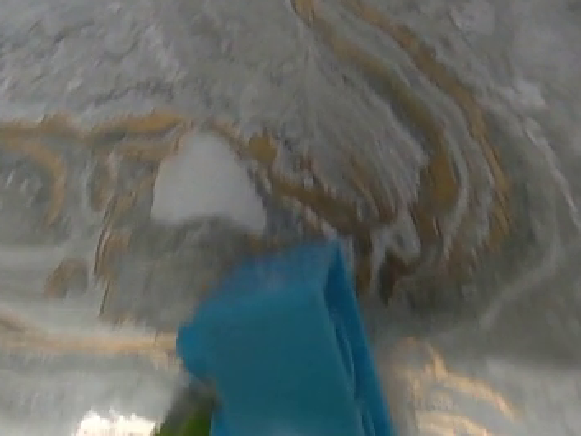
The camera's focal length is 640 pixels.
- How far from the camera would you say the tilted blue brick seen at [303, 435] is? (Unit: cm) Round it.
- 9 centimeters
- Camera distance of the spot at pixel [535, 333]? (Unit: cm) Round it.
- 11 centimeters
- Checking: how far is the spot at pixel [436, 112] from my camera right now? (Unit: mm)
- 111 millimeters
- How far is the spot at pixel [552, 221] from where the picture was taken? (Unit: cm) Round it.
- 11 centimeters
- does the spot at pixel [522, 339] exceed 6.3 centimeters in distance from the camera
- yes
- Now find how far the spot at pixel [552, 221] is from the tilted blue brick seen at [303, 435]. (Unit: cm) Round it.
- 6 centimeters
